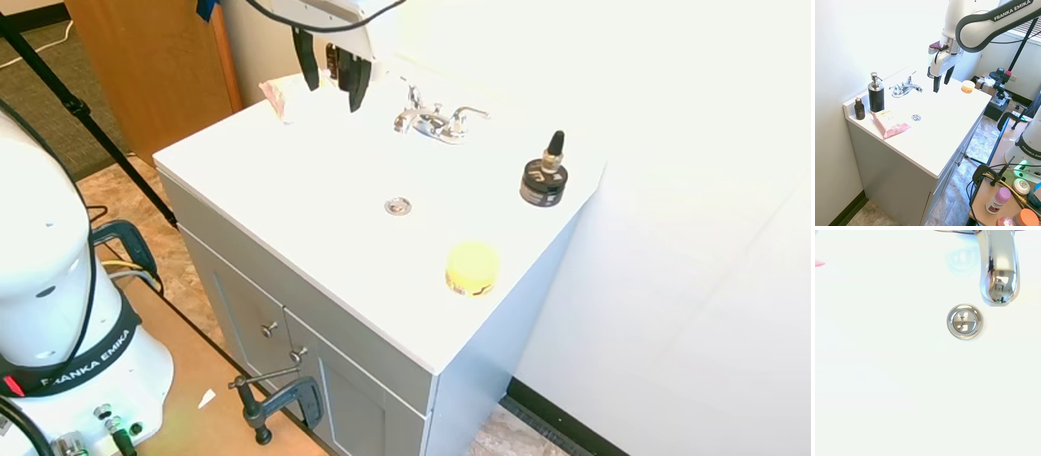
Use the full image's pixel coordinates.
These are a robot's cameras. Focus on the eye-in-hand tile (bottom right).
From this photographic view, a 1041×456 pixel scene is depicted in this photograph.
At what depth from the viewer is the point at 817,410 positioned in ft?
1.536

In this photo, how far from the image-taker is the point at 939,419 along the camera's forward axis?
46.0 centimetres

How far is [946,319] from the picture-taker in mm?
469

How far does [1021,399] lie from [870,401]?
24.5cm

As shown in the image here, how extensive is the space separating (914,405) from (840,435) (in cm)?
13.1

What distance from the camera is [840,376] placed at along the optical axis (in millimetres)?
471

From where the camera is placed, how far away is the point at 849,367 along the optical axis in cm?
47.1

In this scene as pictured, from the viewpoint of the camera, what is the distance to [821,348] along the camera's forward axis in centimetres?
47.3

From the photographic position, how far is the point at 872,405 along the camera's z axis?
0.467 m

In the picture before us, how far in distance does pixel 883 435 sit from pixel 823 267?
0.978ft

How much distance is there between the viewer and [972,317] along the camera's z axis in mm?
463

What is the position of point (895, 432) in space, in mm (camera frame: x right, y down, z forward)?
(-54, 146, 461)

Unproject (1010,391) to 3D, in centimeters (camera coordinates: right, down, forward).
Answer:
(13.3, 7.9, 46.1)

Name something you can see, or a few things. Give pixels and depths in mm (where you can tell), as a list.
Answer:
- drain (965, 321): 463 mm
- spout (998, 272)

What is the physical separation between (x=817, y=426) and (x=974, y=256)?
0.385 metres
